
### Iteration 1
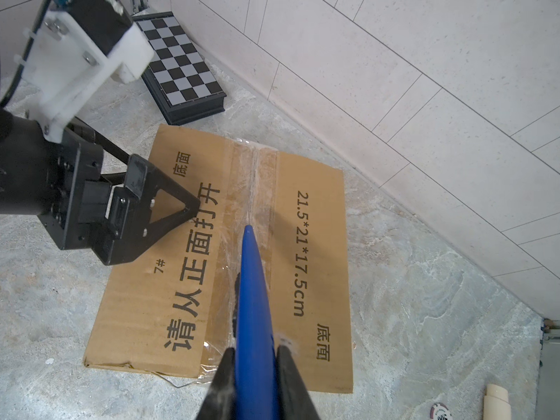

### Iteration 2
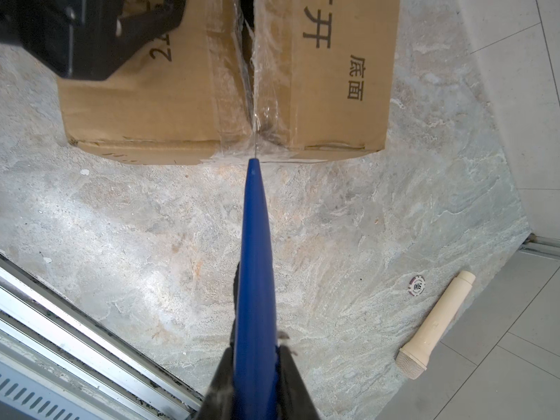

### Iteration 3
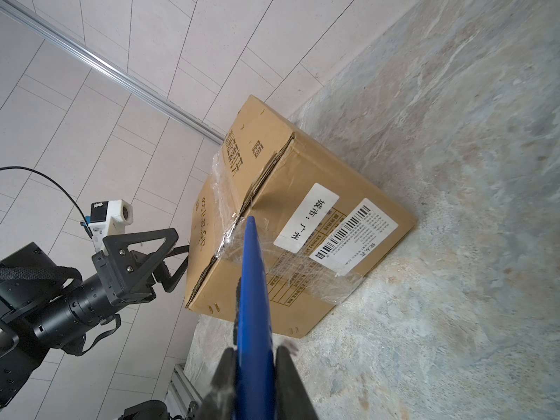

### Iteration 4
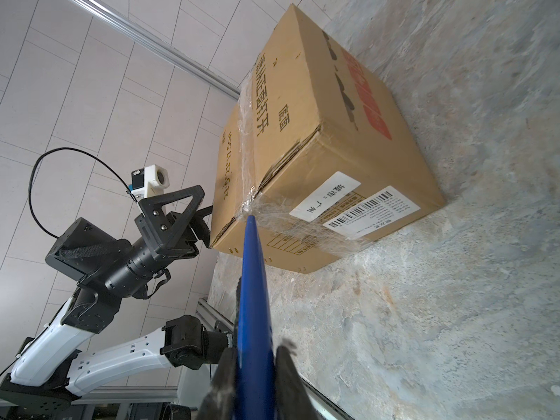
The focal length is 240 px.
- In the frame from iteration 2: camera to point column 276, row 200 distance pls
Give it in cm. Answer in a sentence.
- The depth of point column 276, row 200 is 36.0 centimeters.
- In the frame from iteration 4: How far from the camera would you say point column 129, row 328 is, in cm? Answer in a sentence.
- Along the camera's viewing axis, point column 129, row 328 is 66.7 centimeters out.
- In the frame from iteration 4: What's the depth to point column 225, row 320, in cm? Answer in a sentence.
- The depth of point column 225, row 320 is 59.7 centimeters.
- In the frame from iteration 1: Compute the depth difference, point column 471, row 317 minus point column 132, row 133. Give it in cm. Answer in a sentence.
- Compared with point column 132, row 133, point column 471, row 317 is farther from the lens by 7.9 centimeters.
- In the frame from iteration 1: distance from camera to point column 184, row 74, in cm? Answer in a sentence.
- The camera sees point column 184, row 74 at a depth of 47.1 centimeters.
